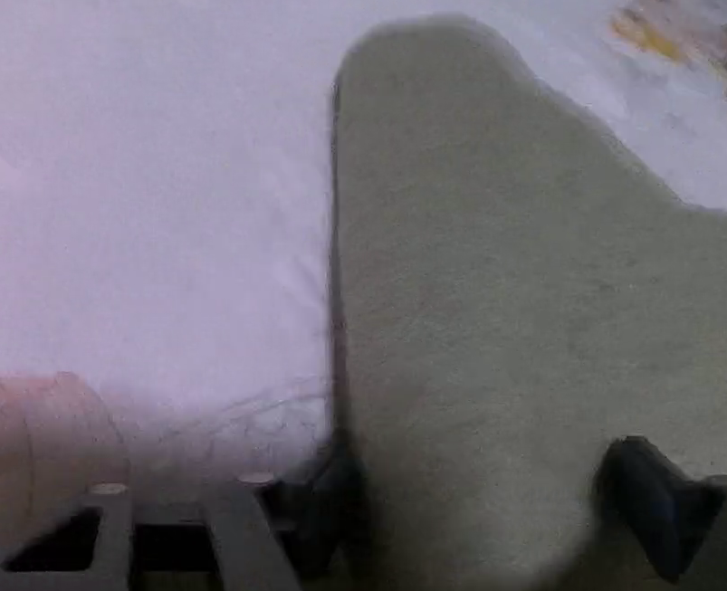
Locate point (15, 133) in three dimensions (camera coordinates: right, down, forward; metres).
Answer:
(-0.094, -0.042, 0.160)

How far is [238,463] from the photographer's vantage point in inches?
5.23

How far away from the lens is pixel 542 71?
0.319 m

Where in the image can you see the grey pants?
[582, 278]

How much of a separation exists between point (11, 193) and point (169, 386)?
6.4 centimetres

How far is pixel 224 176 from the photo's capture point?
0.592 feet

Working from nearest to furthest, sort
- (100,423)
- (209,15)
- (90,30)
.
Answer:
(100,423) < (90,30) < (209,15)

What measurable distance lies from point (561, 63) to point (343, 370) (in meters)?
0.257

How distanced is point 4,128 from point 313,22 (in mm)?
134

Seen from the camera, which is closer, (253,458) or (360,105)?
(253,458)

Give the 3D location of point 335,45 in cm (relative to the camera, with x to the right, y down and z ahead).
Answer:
(-1.3, -9.4, 24.5)

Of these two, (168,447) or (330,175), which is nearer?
(168,447)

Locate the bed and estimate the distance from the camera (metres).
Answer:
[84,70], 0.184 metres

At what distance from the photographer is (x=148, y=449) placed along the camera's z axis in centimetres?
12.5

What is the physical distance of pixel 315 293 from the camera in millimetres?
169

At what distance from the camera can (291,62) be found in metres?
0.226

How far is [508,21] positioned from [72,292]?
0.934ft

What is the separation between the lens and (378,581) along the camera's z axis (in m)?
0.125

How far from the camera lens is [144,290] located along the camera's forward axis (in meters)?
0.147
